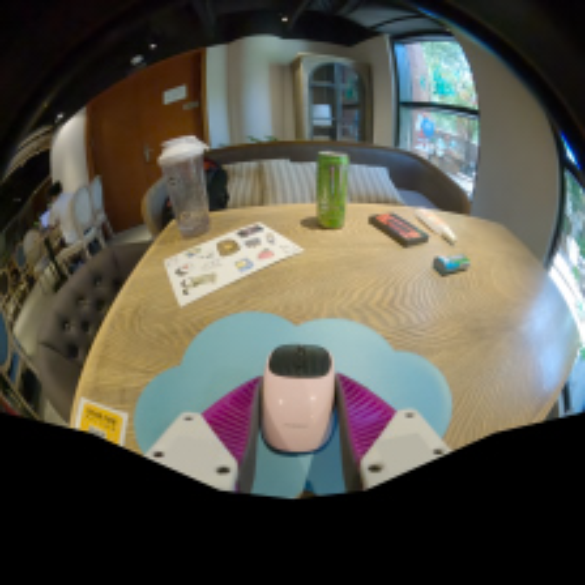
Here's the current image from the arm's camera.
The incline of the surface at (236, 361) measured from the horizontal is 1°.
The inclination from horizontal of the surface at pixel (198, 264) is 1°.
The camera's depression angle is 42°.
